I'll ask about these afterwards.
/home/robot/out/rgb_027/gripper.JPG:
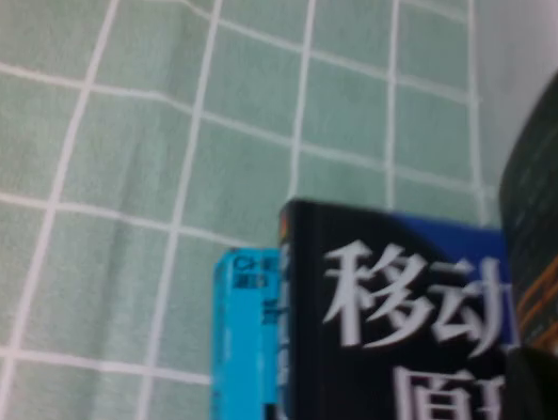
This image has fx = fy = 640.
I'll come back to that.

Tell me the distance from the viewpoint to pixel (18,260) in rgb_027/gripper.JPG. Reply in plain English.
Somewhere near 19.5 centimetres.
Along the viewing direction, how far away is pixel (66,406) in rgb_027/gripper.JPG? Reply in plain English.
Pixel (66,406) in rgb_027/gripper.JPG sits about 18.1 centimetres away.
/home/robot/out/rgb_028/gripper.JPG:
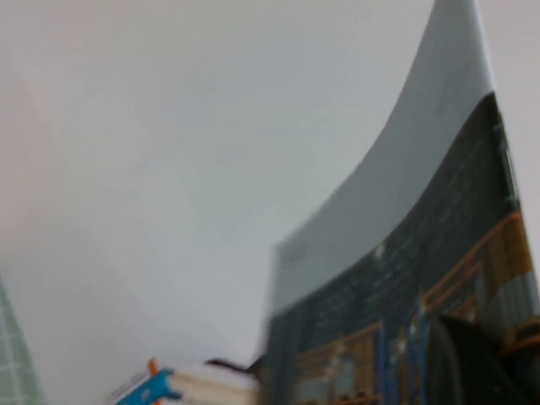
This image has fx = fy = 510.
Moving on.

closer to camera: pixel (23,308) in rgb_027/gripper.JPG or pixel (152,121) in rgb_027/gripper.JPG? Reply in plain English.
Pixel (23,308) in rgb_027/gripper.JPG, I think.
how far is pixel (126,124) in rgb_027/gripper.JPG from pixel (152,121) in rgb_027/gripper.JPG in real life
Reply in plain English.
It's about 0.9 centimetres.
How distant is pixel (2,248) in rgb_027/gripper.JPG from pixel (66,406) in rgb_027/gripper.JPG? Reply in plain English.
Estimated: 5.1 centimetres.
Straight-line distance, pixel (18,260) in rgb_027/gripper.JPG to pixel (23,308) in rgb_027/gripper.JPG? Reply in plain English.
That's roughly 1.5 centimetres.
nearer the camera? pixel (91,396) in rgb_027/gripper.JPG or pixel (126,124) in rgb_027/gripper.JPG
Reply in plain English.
That's pixel (91,396) in rgb_027/gripper.JPG.
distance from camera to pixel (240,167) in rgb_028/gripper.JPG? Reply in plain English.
Pixel (240,167) in rgb_028/gripper.JPG sits about 57.5 centimetres away.
